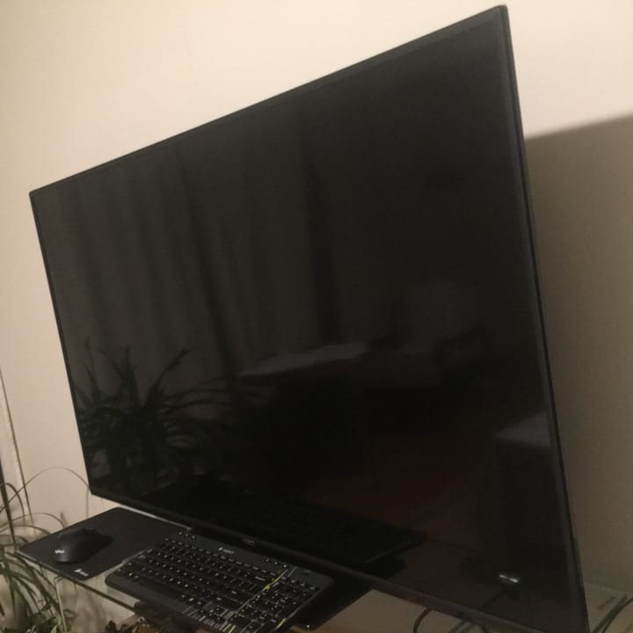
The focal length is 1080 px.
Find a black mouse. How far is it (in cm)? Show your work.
Position in the image: (79, 544)
Edge pixels: (54, 550), (111, 536)
Size in pixels = √((111 - 54)² + (550 - 536)²) = 59 px
Physical size ≈ 10.0 cm
Distance = focal length × physical size / size in pixels = 1080 × 10.0 / 59 = 183.1 cm
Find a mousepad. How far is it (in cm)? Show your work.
Position in the image: (112, 554)
Edge pixels: (25, 556), (182, 527)
Size in pixels = √((182 - 25)² + (556 - 527)²) = 160 px
Physical size ≈ 28.1 cm
Distance = focal length × physical size / size in pixels = 1080 × 28.1 / 160 = 189.7 cm
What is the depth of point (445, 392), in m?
1.43
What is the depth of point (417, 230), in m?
1.41
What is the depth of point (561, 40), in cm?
144.0
